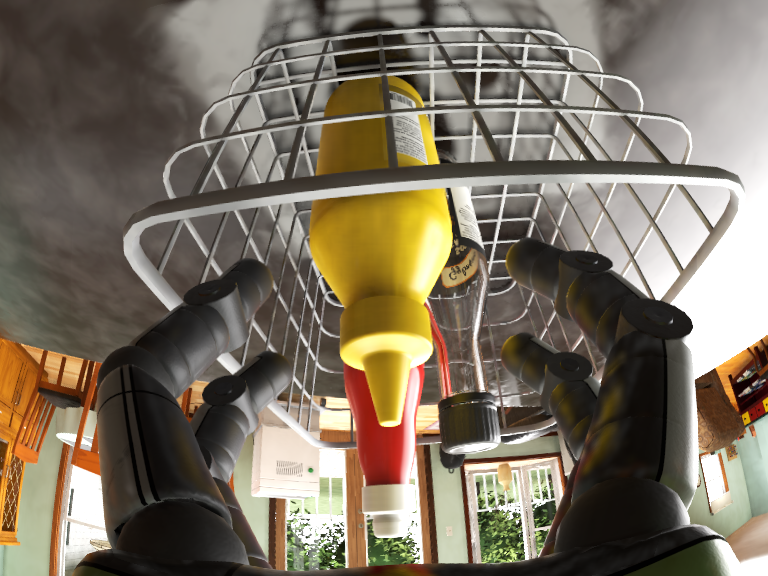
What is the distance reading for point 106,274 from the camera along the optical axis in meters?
0.35

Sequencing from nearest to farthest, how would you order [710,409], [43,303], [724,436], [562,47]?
[562,47] → [43,303] → [724,436] → [710,409]

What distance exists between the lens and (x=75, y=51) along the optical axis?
6.52 inches

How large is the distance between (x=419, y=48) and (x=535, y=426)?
317 millimetres

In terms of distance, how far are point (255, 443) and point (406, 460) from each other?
3.56 m

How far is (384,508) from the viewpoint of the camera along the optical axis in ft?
0.62

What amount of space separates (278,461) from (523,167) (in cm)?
331.6

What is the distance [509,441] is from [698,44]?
305.5 cm

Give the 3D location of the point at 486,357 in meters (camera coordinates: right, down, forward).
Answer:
(0.147, 0.099, 0.552)

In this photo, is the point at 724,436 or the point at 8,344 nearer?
the point at 8,344

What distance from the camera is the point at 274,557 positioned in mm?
3320

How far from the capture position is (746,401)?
13.173 ft

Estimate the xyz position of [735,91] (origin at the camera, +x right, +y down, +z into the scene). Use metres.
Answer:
(0.272, -0.152, 0.196)

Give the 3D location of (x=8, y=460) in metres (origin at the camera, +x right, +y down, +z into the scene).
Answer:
(-3.391, 1.558, 2.208)

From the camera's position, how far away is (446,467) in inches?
170.93

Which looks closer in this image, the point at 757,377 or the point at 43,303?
the point at 43,303

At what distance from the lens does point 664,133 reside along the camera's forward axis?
0.24m

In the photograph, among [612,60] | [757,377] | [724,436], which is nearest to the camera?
[612,60]

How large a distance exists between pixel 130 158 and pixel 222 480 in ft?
0.84

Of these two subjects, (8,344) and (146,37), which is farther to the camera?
(8,344)

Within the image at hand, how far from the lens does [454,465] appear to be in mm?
4302

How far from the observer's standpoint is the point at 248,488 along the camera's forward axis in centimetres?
366.5

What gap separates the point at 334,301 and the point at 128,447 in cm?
35.9
